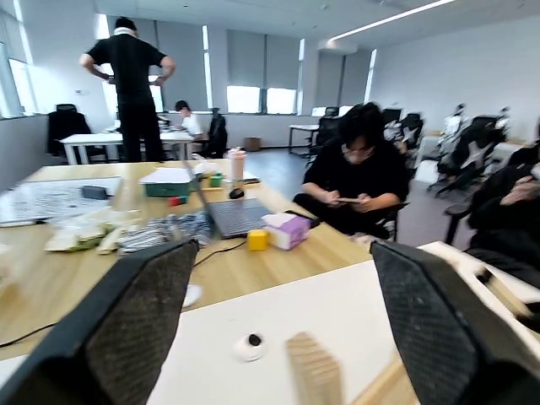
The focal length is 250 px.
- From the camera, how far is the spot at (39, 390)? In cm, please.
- 4.2 cm
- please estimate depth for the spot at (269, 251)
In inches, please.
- 29.9 in
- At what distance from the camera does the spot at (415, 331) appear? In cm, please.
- 6.8 cm
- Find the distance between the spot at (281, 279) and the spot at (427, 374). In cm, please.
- 58.5 cm
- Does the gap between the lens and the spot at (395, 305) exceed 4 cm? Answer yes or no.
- yes
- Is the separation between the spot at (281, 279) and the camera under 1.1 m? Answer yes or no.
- yes
